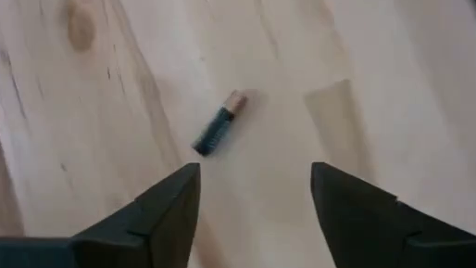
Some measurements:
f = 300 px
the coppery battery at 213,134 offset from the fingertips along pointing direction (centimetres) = 7.3
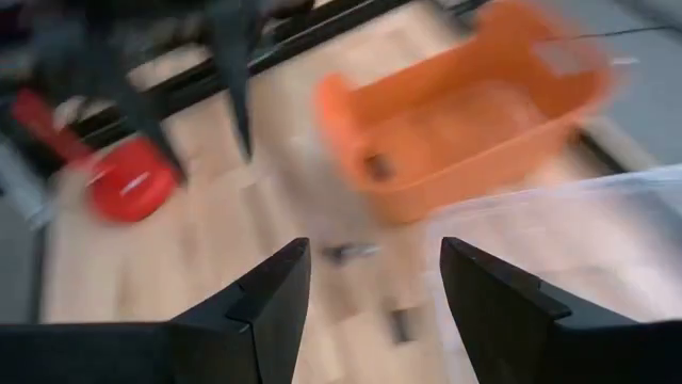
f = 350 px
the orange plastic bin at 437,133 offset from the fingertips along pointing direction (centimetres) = 37.0
